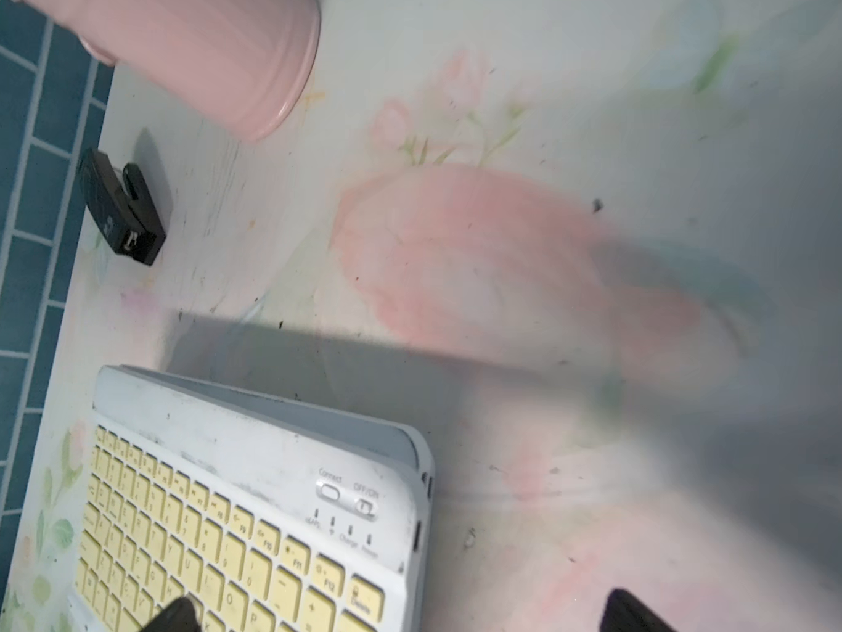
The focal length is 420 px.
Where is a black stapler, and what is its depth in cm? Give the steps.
Position in the image: (122, 213)
Opposite edges: (98, 149), (144, 264)
Size in the image = √((144 - 98)² + (264 - 149)²) = 124 px
Real size ≈ 9.8 cm
Depth = focal length · real size / size in the image = 420 · 9.8 / 124 = 33.2 cm
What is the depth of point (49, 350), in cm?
49.5
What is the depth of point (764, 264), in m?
0.112
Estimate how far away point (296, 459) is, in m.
0.162
